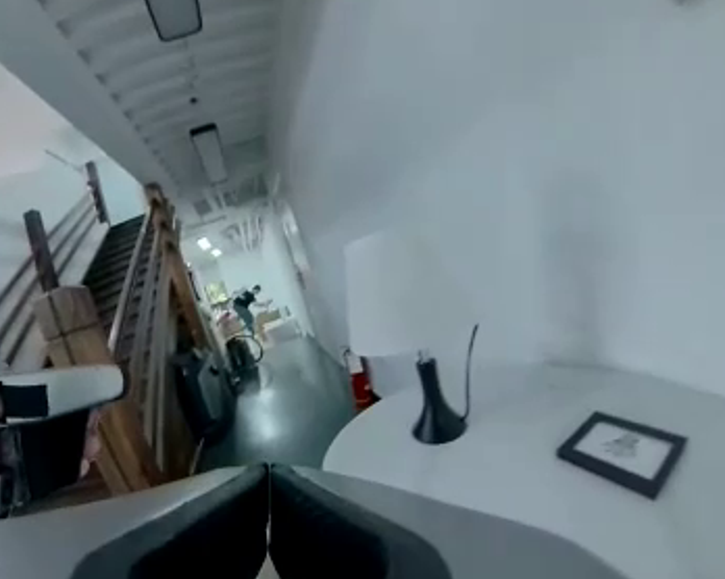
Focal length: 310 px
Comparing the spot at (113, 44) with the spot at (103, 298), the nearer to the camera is the spot at (113, 44).
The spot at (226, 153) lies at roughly 3.18 metres from the camera.
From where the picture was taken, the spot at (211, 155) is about 2.40 metres away.
